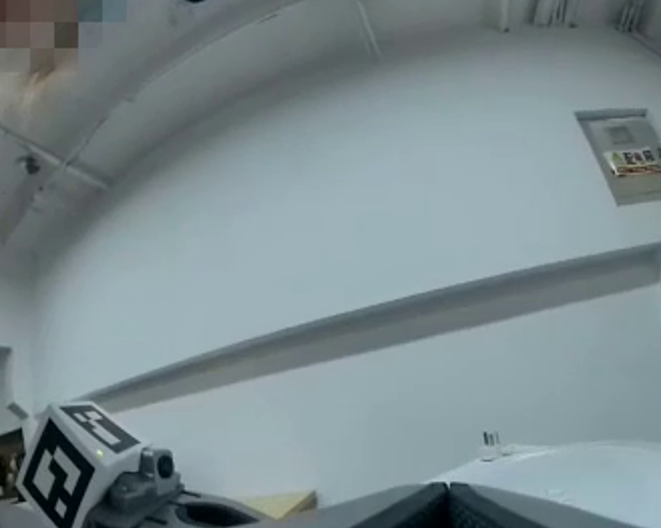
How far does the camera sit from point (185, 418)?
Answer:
160.9 centimeters from the camera.
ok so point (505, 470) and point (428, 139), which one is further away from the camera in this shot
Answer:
The farther one is point (428, 139).
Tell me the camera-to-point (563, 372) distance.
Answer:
It's 90.9 centimeters away.
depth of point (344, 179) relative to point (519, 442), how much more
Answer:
By about 58.3 centimeters.
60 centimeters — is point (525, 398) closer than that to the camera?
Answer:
No.
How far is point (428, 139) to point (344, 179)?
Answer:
My estimate is 43.1 centimeters.
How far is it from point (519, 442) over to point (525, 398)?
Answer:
Straight line: 19.1 centimeters.
